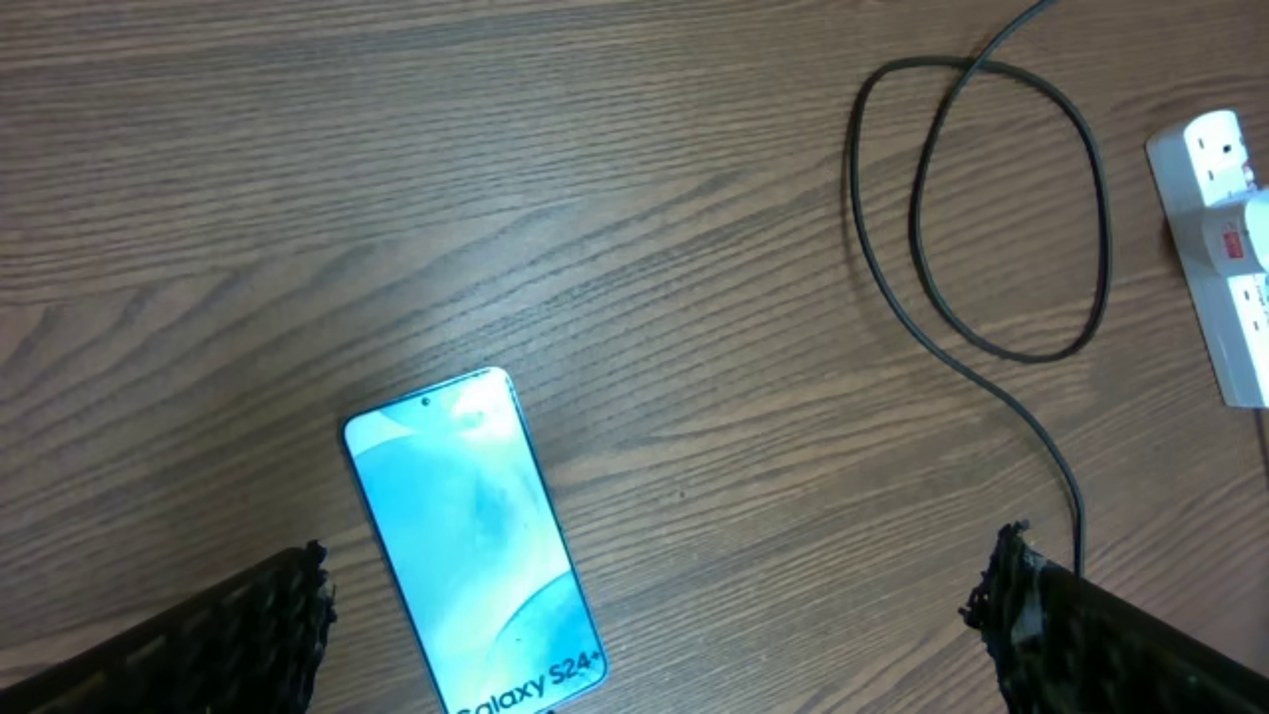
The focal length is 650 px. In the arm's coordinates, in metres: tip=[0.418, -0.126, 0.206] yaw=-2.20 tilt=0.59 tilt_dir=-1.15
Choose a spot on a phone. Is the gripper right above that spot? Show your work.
Phone: at (447, 469)
Going straight down, the gripper lands at: (487, 451)
Gap right in the image ≈ -0.017 m
Gap up in the image ≈ -0.007 m
Image right, in the arm's axes = (cos(yaw), sin(yaw)) = (cos(-2.20), sin(-2.20)) = (-0.589, -0.808)
Image up, in the arm's axes = (-sin(yaw), cos(yaw)) = (0.808, -0.589)
Move = gap right × image right + gap up × image up = -0.017 × (-0.589, -0.808) + (-0.007) × (0.808, -0.589) = (0.004, 0.018) m
New position = tip + move = (0.418, -0.126) + (0.004, 0.018) = (0.422, -0.108) m
Distance to move = √(0.004² + 0.018²) = 0.018 m
Lined up (within 0.02 m)? 0.018 < 0.02, so yes
